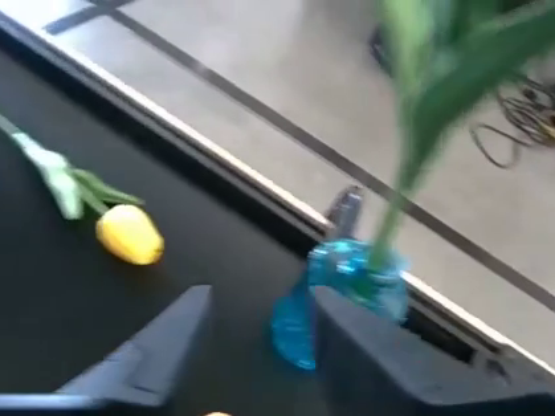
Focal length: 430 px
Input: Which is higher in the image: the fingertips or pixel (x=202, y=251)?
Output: pixel (x=202, y=251)
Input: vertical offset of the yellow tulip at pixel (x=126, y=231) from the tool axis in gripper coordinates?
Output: down by 5.1 cm
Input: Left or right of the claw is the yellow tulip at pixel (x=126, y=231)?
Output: left
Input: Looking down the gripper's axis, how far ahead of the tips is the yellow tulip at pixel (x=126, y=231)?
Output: 19.4 cm
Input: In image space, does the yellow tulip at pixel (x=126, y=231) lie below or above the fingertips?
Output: above
